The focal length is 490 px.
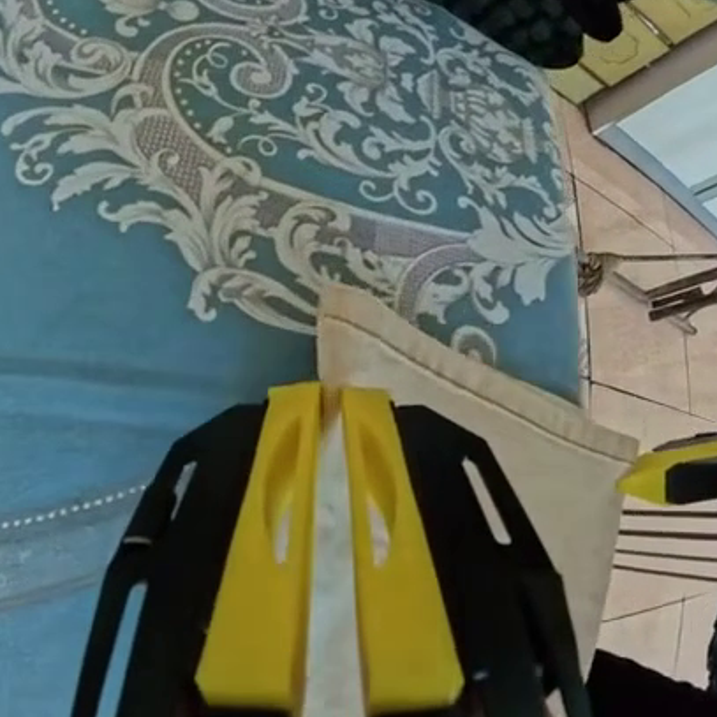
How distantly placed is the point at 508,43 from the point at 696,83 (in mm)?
1544

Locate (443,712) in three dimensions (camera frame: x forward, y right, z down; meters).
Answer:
(0.056, 0.012, 0.048)

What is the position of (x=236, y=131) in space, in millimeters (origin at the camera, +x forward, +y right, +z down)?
(256, -66, -128)

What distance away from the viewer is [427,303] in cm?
28.7

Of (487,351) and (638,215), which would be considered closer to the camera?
(487,351)

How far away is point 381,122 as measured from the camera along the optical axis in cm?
30.5

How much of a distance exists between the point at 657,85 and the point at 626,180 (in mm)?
407

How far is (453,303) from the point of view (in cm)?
29.7

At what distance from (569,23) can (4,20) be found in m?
0.421

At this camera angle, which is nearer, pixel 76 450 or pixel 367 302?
pixel 76 450

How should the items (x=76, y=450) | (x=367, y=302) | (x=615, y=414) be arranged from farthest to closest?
(x=615, y=414)
(x=367, y=302)
(x=76, y=450)

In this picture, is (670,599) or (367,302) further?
(670,599)

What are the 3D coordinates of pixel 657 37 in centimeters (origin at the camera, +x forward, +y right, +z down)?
(130.3, 101.0, -110.1)

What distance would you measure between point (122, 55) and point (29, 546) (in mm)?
258

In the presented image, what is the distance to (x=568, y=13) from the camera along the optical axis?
0.346 metres

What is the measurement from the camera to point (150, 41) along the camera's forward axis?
0.792 ft

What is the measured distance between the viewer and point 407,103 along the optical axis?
0.320 m

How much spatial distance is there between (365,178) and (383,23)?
0.154 m

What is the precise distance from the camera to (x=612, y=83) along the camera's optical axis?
1.517m

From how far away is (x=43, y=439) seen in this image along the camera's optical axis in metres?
0.182

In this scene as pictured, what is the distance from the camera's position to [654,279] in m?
1.610

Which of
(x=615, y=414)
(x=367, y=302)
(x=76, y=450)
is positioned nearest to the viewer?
(x=76, y=450)

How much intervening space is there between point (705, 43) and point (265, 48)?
1810 mm
